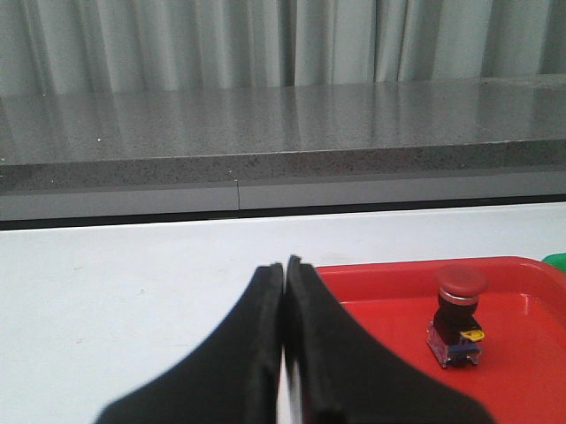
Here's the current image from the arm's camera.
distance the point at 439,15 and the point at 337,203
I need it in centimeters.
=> 82.3cm
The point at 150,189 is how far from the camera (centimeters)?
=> 62.9cm
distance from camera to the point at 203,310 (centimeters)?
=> 44.3cm
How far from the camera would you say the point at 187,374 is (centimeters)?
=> 6.8cm
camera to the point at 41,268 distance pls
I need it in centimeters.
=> 52.9cm
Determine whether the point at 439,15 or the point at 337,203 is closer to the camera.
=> The point at 337,203
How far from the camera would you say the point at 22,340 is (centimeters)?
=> 41.1cm
